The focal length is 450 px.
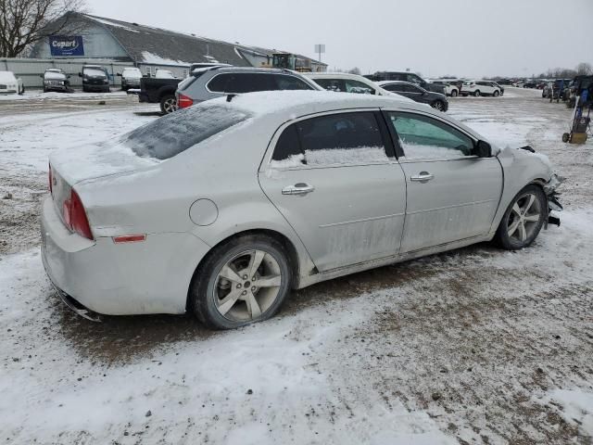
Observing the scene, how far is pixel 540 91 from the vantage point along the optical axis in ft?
202

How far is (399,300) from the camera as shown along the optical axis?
138 inches

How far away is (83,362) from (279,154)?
1762 mm

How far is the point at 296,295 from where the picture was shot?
11.8 feet

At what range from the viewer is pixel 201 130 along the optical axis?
10.3 ft

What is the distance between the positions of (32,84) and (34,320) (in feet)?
114

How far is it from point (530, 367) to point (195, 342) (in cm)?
208

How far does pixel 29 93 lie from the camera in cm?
2720

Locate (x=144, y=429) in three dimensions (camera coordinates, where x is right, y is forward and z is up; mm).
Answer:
(-747, 2215, -1015)

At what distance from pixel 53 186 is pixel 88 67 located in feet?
101

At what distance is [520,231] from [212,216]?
334cm

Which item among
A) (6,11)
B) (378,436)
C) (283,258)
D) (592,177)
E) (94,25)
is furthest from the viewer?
(94,25)

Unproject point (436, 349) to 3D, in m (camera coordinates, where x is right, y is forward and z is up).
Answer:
(0.90, 2.90, -0.82)

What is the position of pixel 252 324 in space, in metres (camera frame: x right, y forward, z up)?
(-0.30, 3.10, -0.70)

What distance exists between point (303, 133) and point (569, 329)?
7.64 ft

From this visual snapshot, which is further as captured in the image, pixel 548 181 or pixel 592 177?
pixel 592 177

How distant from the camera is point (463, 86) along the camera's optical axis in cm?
4297

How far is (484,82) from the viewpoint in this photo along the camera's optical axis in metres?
42.4

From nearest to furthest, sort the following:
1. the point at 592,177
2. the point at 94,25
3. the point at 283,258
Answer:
the point at 283,258 < the point at 592,177 < the point at 94,25

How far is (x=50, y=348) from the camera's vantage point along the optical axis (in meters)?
2.81

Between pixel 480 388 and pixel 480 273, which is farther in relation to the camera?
pixel 480 273

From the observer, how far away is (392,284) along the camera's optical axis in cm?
380

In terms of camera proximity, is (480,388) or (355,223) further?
(355,223)
